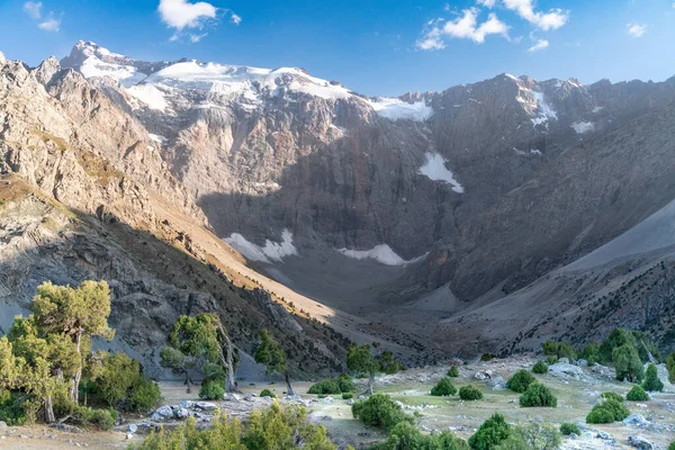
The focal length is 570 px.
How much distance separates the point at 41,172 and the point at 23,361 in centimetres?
6308

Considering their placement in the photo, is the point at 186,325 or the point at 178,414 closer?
the point at 178,414

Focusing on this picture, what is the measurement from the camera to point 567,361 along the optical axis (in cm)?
5259

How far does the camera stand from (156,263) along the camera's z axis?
7638 cm

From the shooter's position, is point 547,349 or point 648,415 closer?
point 648,415

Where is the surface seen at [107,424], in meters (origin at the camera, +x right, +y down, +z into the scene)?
(-9.90, 8.59, 24.48)

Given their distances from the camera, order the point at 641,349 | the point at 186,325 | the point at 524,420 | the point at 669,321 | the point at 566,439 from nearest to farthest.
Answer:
1. the point at 566,439
2. the point at 524,420
3. the point at 186,325
4. the point at 641,349
5. the point at 669,321

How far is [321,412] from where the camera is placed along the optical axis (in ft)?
89.5

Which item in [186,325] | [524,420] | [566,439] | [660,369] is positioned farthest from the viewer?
[660,369]

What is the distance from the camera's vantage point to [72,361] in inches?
1024

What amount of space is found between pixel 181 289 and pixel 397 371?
28.1 metres

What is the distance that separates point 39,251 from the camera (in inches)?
2421

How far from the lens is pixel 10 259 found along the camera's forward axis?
190 feet

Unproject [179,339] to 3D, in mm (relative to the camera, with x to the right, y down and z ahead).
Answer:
(-11921, 8612, 42906)

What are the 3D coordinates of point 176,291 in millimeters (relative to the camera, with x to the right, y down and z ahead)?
(-19278, 7993, 67938)

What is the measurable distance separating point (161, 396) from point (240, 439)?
19.5m

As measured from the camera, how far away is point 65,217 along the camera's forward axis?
67375 millimetres

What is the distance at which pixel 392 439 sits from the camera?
19641 millimetres

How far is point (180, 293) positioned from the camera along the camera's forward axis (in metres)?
67.6

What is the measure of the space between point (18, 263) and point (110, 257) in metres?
10.4

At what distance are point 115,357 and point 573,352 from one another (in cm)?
5273

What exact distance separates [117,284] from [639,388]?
53.4 metres

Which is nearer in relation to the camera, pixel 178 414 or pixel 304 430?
pixel 304 430
